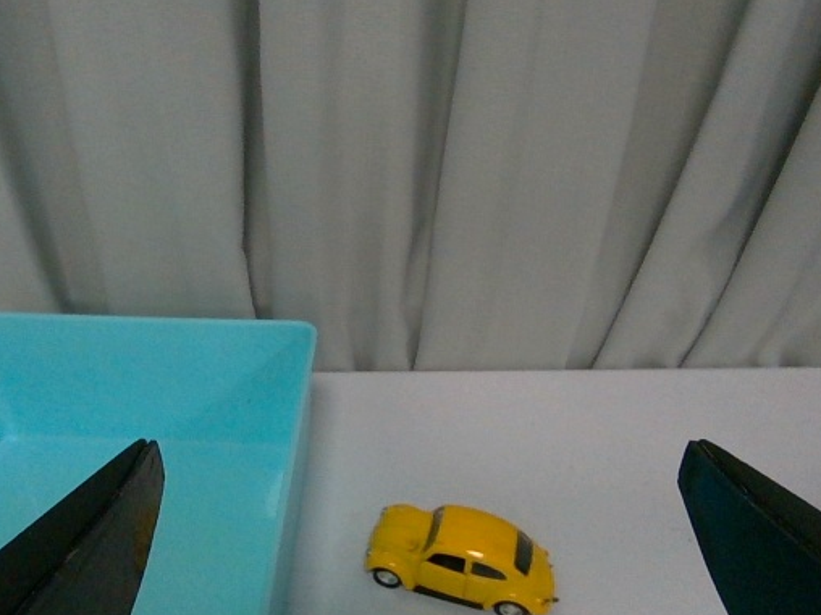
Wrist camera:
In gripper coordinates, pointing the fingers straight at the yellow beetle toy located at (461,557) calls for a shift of 0.049 meters right and 0.217 meters down.
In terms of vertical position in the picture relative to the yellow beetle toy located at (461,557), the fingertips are further up.
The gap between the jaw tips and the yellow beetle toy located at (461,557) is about 0.270 meters.
